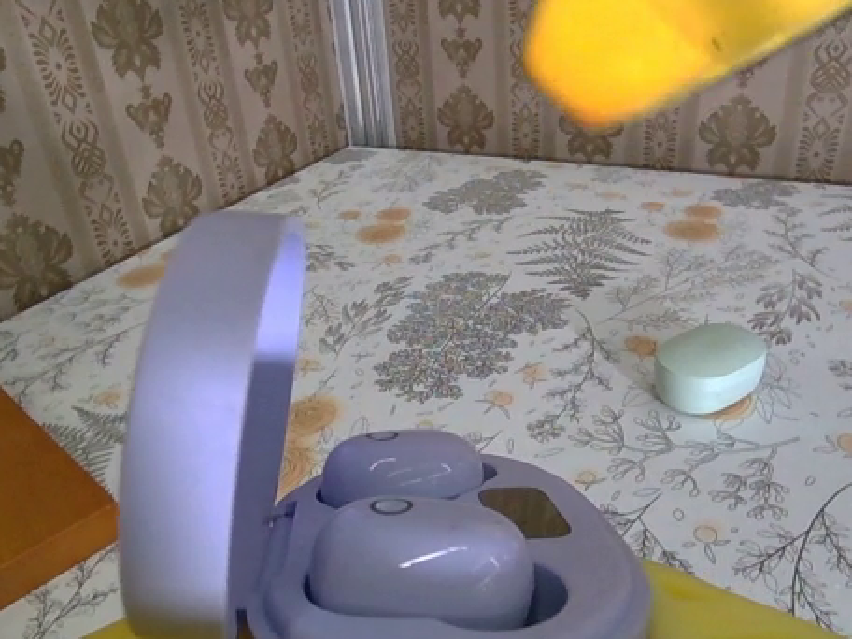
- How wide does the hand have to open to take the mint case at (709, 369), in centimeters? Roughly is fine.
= 5
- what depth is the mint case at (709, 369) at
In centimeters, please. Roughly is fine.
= 34
